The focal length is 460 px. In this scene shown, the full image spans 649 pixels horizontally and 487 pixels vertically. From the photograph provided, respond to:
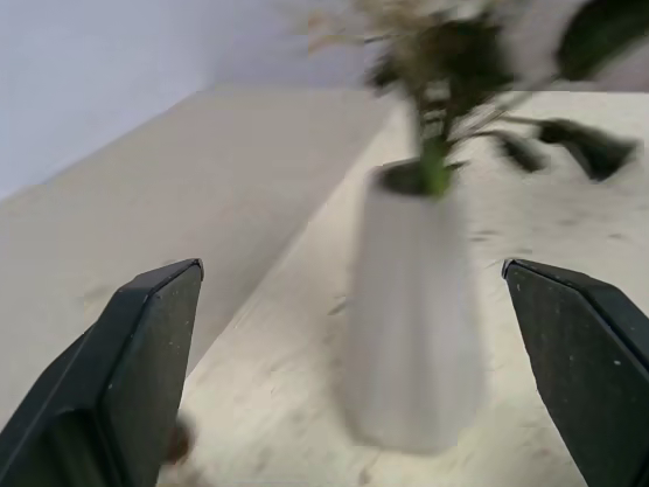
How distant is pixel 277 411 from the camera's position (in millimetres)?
281

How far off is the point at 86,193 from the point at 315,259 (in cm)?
32.8

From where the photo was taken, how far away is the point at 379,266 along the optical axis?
0.674 feet

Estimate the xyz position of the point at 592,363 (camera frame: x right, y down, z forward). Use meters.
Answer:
(0.043, 0.019, 0.074)

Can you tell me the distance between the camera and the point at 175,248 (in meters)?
0.434

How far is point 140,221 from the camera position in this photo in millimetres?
480

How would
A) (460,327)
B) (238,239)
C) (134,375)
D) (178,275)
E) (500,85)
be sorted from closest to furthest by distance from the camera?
1. (134,375)
2. (178,275)
3. (500,85)
4. (460,327)
5. (238,239)

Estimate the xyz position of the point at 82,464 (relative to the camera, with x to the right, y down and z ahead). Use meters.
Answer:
(-0.033, 0.030, 0.060)

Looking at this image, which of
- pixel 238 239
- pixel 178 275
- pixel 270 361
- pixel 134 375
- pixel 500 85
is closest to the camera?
pixel 134 375

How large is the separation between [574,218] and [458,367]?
264 millimetres

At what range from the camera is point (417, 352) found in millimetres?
211

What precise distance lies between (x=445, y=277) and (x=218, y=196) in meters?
0.355

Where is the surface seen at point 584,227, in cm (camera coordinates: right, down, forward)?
(22.4, -1.4, 40.1)

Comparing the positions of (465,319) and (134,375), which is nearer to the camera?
(134,375)

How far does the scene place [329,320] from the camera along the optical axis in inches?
13.40

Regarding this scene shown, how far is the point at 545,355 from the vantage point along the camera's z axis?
89 millimetres

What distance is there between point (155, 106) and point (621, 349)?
2.410ft

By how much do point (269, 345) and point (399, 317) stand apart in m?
0.143

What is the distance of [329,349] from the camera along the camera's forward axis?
0.318 meters

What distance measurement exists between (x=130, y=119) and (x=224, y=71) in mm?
225

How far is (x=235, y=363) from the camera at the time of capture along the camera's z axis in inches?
12.38

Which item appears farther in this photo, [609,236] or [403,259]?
[609,236]
